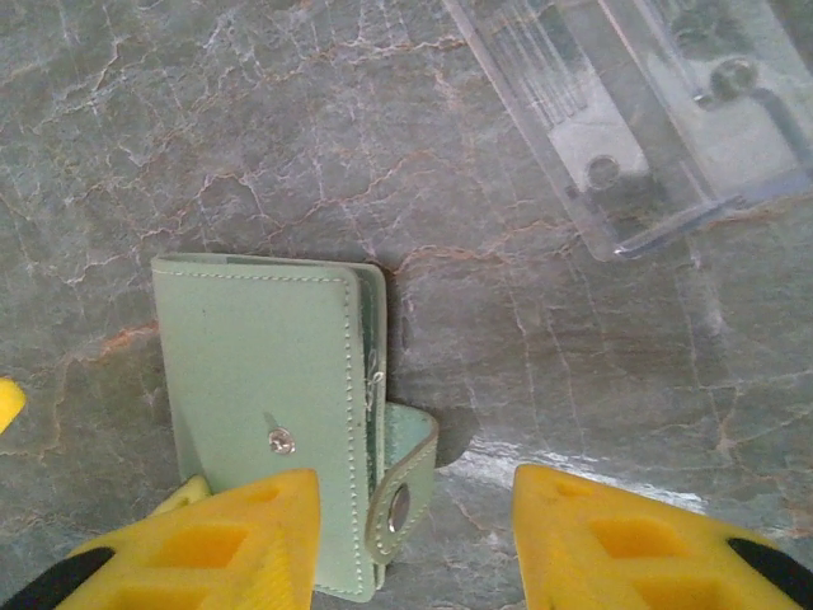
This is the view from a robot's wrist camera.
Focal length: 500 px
Prompt: The gripper tips — how far from the sage-green card holder at [261, 383]? (in centimeters)
Response: 7

